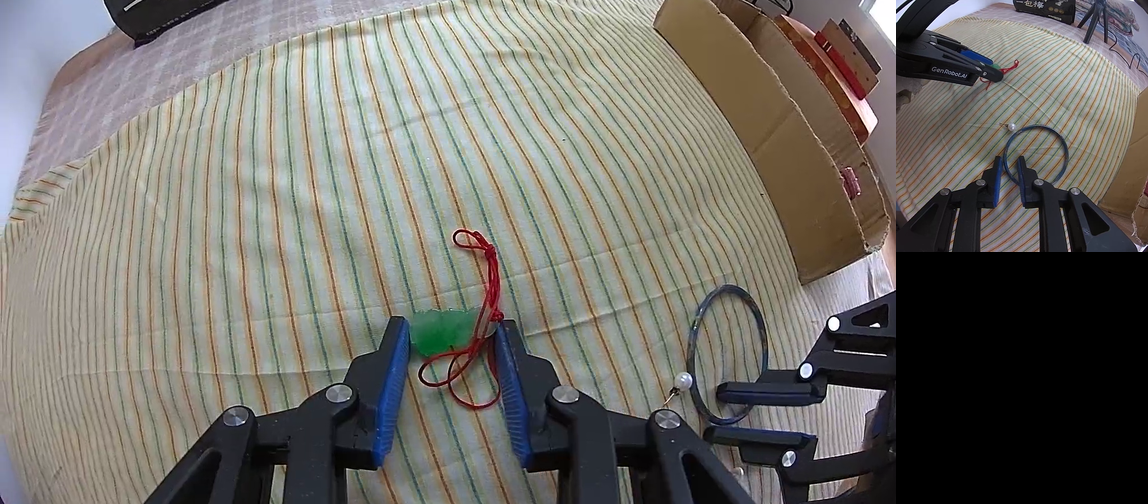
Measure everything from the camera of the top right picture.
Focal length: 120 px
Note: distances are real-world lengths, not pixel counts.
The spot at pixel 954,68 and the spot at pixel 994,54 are 134mm apart.
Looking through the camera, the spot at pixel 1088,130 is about 133mm away.
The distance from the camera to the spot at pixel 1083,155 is 122mm.
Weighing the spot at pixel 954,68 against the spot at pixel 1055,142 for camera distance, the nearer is the spot at pixel 954,68.
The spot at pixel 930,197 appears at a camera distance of 94mm.
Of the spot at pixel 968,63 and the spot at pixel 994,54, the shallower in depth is the spot at pixel 968,63.
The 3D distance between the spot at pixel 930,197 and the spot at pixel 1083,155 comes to 192mm.
